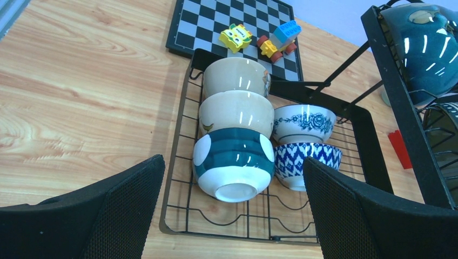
the blue-banded bowl at (233, 162) is the destination; in depth from the camera, the blue toy car goes closer
To line the blue toy car up with the gripper, the robot's other arm would have to move it in this image to the left.
The vertical direction in the picture that takes the blue toy car to the blue-banded bowl at (233, 162) is down.
